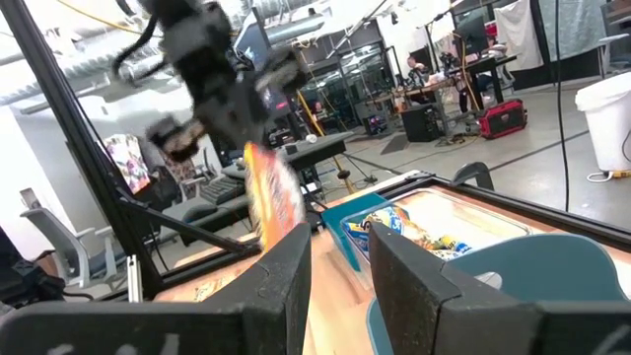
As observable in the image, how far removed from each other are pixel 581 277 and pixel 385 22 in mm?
5668

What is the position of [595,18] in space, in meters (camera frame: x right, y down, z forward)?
(4.170, -2.391, 4.697)

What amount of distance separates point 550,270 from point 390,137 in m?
5.485

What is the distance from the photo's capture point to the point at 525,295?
271mm

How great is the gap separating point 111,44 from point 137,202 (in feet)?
13.736

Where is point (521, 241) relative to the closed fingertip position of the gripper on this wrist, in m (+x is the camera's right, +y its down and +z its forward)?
(0.170, 0.034, 0.166)

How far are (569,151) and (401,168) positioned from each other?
167.0 centimetres

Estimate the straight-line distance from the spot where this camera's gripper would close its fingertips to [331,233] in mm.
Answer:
527

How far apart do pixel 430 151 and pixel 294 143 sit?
3460 mm

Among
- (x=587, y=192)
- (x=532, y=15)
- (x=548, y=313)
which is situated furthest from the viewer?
(x=532, y=15)

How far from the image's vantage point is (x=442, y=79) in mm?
4619

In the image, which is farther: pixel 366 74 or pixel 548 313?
pixel 366 74

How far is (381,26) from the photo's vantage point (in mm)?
5185

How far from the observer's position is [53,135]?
12.744ft

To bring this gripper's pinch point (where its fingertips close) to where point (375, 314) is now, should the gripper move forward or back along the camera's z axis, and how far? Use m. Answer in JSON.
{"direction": "forward", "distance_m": 0.143}

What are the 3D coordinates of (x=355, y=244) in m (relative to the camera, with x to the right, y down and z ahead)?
(0.062, 0.094, 0.470)

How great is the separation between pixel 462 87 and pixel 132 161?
432.6 centimetres

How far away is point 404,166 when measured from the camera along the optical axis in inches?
158.75

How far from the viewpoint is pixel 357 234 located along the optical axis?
1.532 feet

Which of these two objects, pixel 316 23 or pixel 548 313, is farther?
pixel 316 23

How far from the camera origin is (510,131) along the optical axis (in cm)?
381.8

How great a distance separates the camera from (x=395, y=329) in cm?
8.2

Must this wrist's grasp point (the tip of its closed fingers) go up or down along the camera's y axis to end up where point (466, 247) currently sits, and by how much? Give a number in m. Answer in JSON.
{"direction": "down", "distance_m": 0.065}

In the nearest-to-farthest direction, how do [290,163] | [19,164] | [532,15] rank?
[290,163], [19,164], [532,15]

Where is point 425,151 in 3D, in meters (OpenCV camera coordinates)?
(1.543, -0.392, 4.386)

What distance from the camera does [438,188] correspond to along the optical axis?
76.9 cm

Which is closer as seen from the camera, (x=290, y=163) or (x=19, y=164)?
(x=290, y=163)
